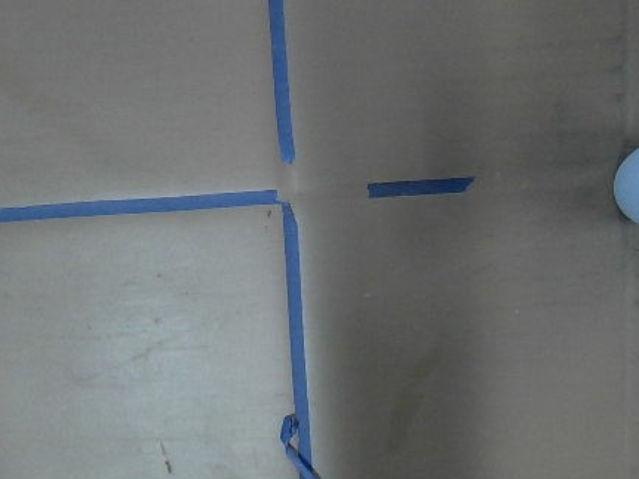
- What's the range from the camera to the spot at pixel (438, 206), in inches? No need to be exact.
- 19 inches
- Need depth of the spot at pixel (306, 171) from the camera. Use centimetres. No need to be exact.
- 48 centimetres
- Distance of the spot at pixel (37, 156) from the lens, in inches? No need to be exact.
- 19 inches
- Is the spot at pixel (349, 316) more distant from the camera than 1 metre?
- No
